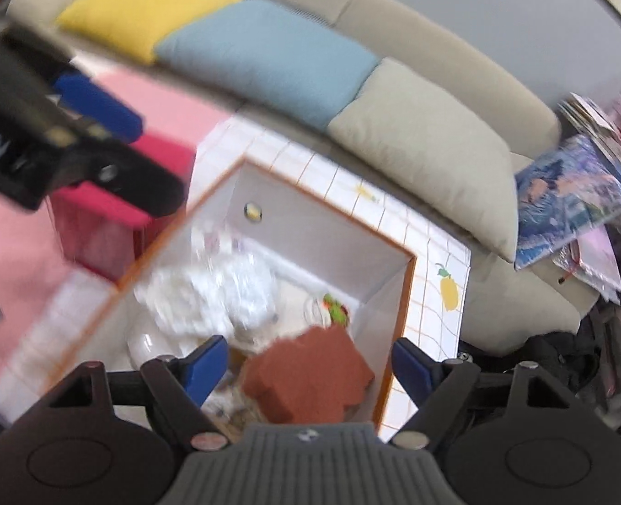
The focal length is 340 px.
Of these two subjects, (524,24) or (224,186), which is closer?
(224,186)

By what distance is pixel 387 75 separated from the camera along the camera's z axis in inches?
26.67

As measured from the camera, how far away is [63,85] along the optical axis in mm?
115

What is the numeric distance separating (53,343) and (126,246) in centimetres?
12.8

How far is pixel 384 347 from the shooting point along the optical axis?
298 millimetres

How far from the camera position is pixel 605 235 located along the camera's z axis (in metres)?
0.714

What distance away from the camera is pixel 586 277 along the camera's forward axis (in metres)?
0.635

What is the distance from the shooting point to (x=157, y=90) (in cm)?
54.2

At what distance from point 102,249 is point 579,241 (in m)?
0.930

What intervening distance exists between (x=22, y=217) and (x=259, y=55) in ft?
1.617

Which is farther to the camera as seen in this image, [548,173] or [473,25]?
[473,25]

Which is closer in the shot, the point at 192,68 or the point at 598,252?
the point at 192,68

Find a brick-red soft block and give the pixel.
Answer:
(312,374)

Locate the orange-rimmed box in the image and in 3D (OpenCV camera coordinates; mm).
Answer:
(401, 301), at (87, 46, 318)

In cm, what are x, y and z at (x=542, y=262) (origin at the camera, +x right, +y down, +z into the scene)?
(53.6, 1.9, 66.2)

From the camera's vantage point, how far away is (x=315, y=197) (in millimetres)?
342

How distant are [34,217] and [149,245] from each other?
7.94 inches

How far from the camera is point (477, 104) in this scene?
1.046 m

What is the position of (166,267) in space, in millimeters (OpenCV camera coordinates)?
(-106, 11, 237)
